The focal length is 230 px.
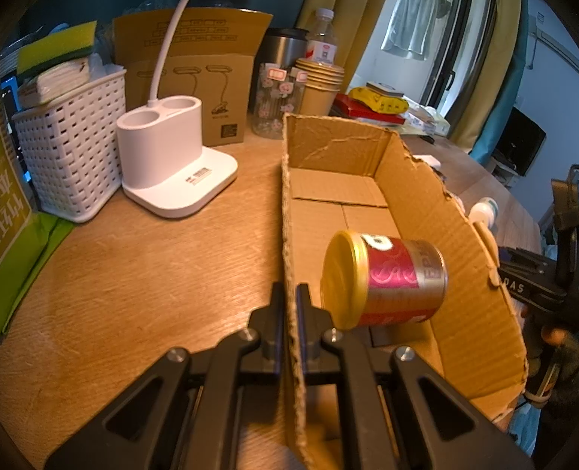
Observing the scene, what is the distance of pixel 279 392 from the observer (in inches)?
4.19

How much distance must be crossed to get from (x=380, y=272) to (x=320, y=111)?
0.297m

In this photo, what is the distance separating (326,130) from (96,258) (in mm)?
244

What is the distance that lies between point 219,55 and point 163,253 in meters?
0.207

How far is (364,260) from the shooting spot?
0.102m

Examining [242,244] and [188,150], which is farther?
[188,150]

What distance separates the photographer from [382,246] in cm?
11.0

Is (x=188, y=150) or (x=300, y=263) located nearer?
(x=300, y=263)

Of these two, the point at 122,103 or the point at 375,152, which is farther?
the point at 375,152

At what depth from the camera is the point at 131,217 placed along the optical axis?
0.163 meters

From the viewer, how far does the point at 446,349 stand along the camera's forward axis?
122mm

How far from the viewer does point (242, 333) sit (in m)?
0.078

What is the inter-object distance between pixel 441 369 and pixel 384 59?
2.423m

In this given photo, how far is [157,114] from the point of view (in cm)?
15.6

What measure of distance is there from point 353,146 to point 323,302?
17.5 centimetres

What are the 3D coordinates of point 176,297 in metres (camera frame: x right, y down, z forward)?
(-0.073, 0.040, 0.131)

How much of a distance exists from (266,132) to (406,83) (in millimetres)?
2010

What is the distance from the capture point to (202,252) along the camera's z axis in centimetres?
15.9

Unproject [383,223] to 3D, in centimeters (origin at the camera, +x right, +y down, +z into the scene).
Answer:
(9.2, -1.1, 21.1)

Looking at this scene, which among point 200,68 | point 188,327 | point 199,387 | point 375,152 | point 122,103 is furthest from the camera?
point 375,152

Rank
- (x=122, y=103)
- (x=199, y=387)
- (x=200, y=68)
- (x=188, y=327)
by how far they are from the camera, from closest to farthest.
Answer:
(x=199, y=387)
(x=188, y=327)
(x=122, y=103)
(x=200, y=68)

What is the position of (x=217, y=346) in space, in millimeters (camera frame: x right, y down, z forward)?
(-25, 39, 71)

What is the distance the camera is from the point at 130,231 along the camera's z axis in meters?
0.155
